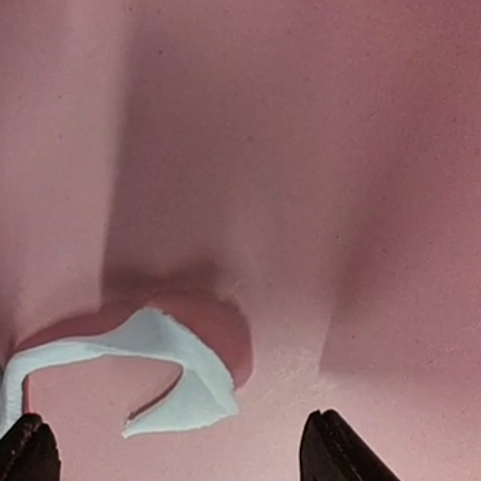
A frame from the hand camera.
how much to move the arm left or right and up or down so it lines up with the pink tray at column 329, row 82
2.5 cm right / 6.4 cm up.
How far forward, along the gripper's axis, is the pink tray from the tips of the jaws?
2.9 cm.
